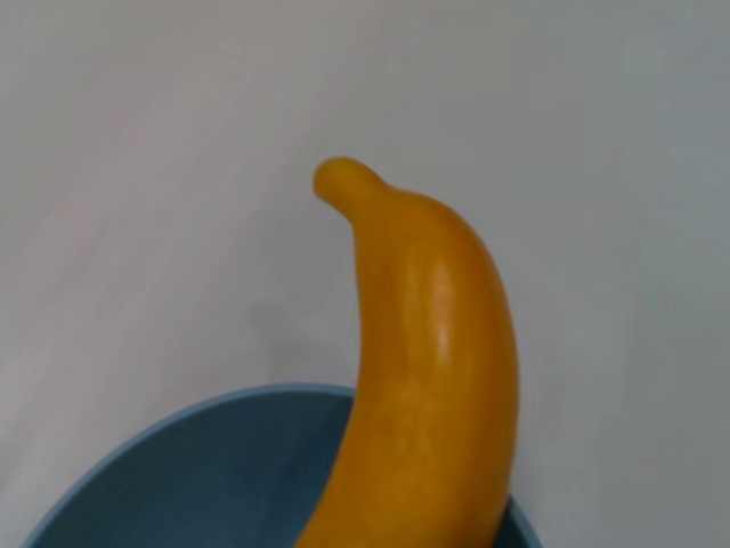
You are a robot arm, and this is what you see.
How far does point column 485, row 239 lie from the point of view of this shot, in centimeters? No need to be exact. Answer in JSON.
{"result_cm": 31}
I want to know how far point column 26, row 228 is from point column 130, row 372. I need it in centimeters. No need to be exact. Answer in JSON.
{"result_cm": 13}
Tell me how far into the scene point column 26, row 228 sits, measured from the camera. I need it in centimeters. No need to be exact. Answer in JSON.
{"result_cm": 37}
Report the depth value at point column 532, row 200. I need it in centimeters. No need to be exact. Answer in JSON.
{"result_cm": 32}
